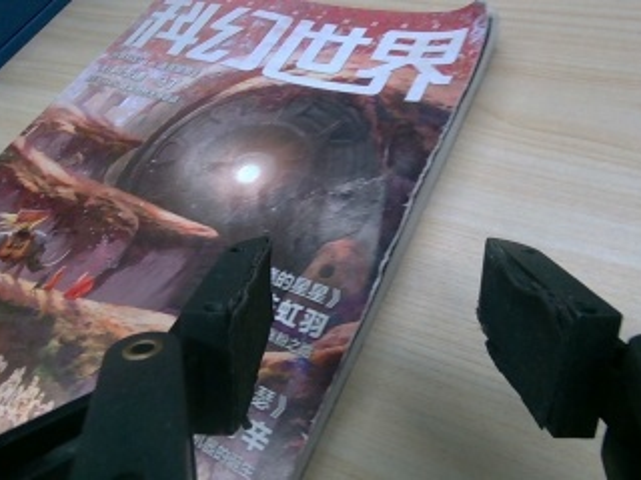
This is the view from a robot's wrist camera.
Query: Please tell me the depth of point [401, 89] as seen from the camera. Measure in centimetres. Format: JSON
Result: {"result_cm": 17.2}
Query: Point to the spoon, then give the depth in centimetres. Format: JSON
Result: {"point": null, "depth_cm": null}
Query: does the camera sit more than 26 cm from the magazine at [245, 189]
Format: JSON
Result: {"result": false}
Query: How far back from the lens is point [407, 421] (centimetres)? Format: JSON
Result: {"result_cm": 12.0}
